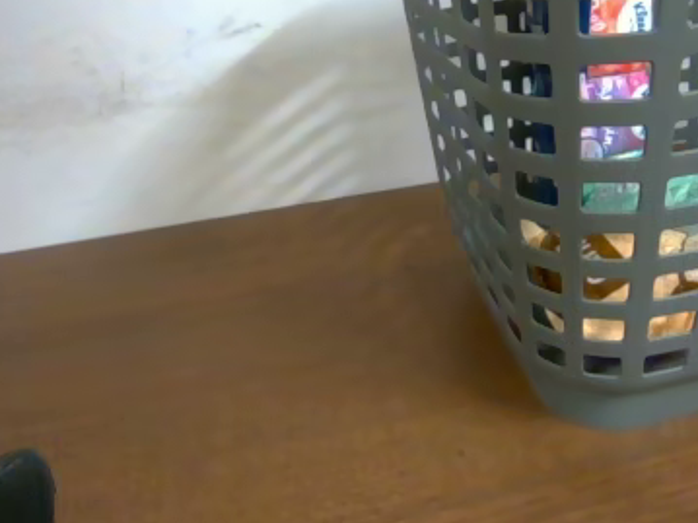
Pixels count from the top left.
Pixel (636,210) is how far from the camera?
about 23.0 cm
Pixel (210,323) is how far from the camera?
about 46.9 cm
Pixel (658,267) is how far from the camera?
about 24.5 cm
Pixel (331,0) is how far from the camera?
about 54.7 cm
